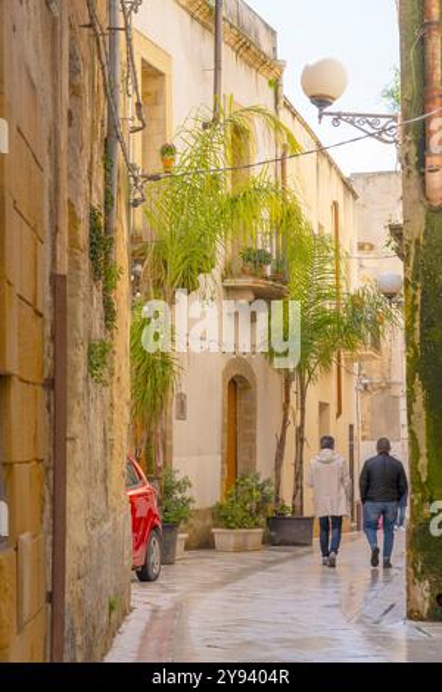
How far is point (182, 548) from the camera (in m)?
20.039
